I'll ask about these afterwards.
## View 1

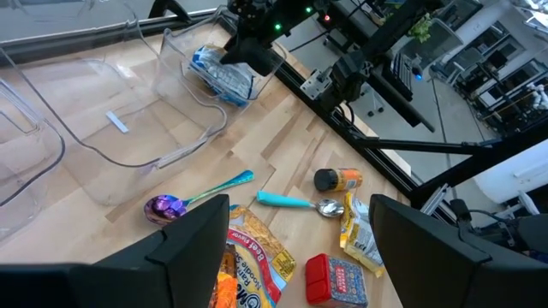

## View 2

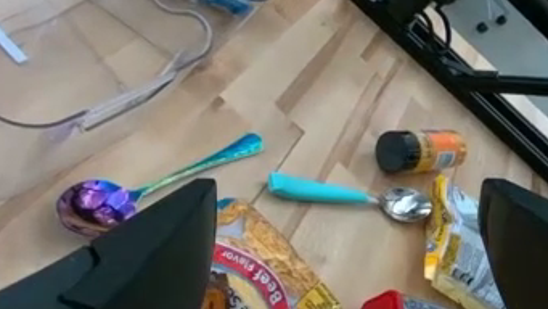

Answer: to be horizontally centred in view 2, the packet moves left.
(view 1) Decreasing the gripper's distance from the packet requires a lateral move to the right.
